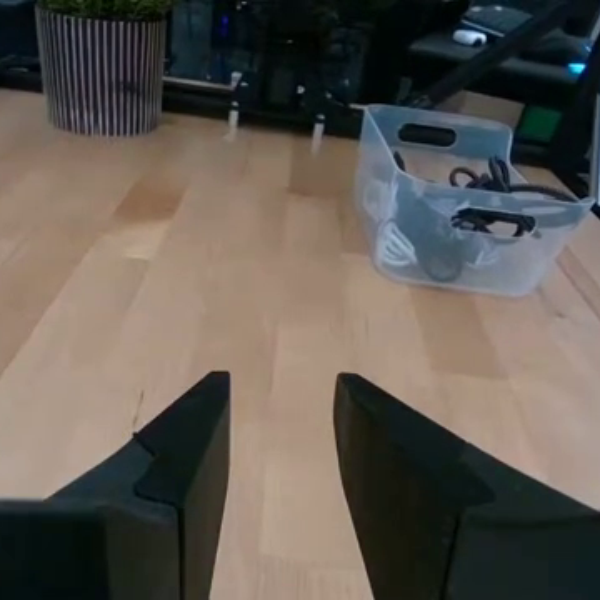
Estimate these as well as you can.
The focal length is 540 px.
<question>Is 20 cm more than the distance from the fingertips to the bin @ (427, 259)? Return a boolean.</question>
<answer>False</answer>
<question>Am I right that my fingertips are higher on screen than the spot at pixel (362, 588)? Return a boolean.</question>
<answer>True</answer>
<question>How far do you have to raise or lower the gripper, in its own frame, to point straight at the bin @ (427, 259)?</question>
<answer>Down: 4.7 cm</answer>
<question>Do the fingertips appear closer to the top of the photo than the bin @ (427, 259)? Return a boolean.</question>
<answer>False</answer>
